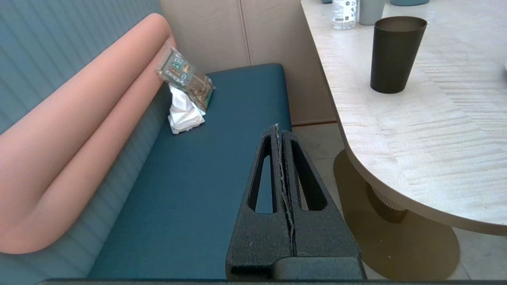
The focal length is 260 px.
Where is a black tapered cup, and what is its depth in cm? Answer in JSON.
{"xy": [398, 33], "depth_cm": 39.4}
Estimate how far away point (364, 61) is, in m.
0.581
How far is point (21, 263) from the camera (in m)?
0.483
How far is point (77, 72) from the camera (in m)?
0.635
